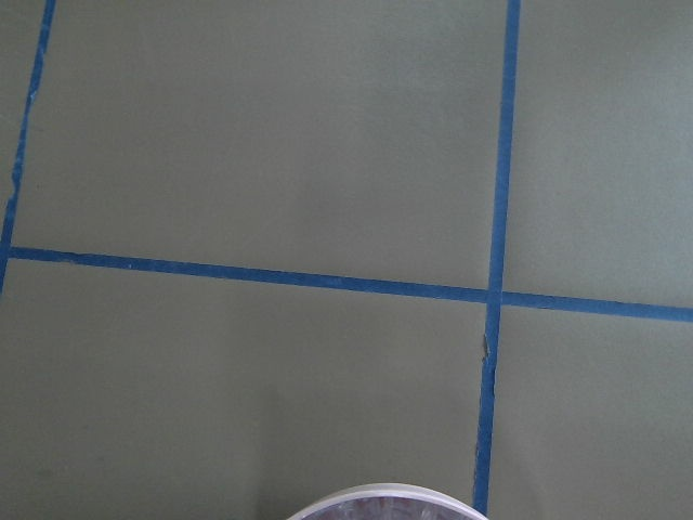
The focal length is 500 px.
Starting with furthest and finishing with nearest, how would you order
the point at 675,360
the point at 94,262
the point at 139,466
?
the point at 94,262 > the point at 139,466 > the point at 675,360

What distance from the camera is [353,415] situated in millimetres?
375

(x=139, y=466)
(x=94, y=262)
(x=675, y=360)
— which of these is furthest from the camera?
(x=94, y=262)

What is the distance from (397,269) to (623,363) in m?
0.175

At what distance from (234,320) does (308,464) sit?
12.2 centimetres

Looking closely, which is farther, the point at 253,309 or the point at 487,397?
the point at 253,309

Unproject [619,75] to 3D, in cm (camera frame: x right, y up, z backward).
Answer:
(20.9, 14.1, -38.5)

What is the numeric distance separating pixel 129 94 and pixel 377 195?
0.230 meters

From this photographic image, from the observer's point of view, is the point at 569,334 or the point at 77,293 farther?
the point at 77,293

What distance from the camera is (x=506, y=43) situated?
0.397 meters

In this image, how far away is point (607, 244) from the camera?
14.60 inches

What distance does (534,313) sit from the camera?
370mm

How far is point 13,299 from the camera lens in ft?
1.358

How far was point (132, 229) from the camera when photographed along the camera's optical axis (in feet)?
1.347

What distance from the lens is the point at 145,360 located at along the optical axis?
396 mm

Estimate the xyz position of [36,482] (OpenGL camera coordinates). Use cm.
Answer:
(-24.6, -17.7, -39.3)

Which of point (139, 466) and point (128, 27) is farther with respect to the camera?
point (128, 27)

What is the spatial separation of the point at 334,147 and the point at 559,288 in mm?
203

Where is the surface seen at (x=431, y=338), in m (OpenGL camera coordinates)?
(0.063, -0.060, -0.376)

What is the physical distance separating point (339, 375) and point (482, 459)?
4.70 inches

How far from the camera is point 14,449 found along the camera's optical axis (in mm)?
398

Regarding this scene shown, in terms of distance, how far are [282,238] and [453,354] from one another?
0.159 metres

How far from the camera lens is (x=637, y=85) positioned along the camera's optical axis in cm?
38.2
